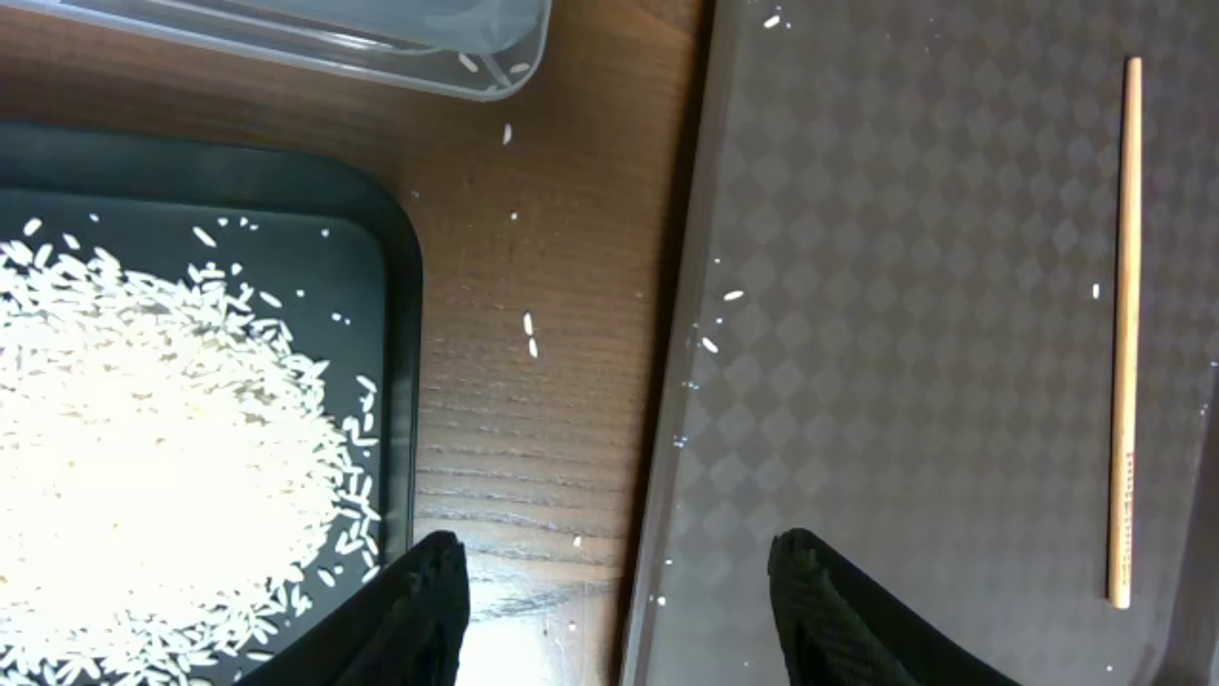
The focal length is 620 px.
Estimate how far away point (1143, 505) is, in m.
0.28
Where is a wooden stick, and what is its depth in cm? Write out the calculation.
Pixel: (1124, 324)
Edges: (1117, 608), (1135, 58)
Size in the image = √((1135 − 1117)² + (608 − 58)²) = 550 px
Physical size ≈ 24.3 cm
Distance = focal length × physical size ÷ size in the image = 620 × 24.3 ÷ 550 = 27.4 cm
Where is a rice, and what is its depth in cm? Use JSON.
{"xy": [155, 479], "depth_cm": 16.7}
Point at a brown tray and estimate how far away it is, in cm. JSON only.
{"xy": [915, 286], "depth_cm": 23.7}
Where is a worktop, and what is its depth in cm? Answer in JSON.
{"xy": [555, 250], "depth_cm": 19.9}
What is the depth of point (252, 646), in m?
0.18
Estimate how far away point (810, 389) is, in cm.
22.7
